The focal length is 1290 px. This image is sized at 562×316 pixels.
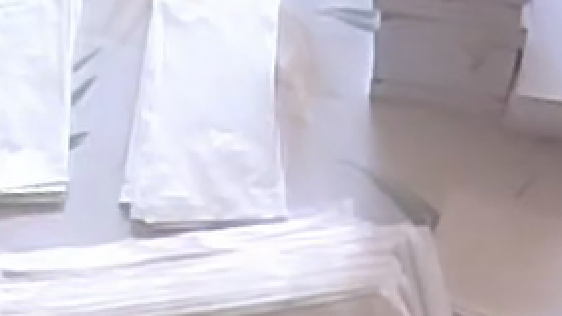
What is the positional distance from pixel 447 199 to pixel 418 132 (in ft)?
0.162

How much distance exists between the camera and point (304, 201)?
0.791 metres

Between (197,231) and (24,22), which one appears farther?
(24,22)

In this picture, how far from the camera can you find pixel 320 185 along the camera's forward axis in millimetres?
798

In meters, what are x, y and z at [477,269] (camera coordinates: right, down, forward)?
(0.115, 0.066, 0.762)

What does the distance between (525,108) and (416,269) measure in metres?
0.137

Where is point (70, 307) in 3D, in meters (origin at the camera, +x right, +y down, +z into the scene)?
(-0.117, 0.083, 0.710)

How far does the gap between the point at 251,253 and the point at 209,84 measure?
151 mm

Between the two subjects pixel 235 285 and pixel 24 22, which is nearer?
pixel 235 285

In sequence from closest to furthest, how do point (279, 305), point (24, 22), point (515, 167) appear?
point (279, 305) → point (515, 167) → point (24, 22)

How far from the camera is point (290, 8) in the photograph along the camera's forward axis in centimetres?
88.7

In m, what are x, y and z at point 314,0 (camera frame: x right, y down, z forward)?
(0.023, -0.107, 0.888)

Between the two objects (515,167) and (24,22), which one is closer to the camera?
(515,167)

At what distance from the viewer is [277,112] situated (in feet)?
2.735

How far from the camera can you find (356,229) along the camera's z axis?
752 mm

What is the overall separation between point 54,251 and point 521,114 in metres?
0.296

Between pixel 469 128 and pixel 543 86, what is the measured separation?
0.192ft

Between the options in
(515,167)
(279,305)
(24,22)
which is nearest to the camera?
(279,305)

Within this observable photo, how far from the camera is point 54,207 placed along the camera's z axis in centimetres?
79.3

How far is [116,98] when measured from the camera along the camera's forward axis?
33.30 inches

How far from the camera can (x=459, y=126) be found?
806 mm

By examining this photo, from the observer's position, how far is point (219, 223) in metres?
0.784

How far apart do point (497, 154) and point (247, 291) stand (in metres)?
0.186
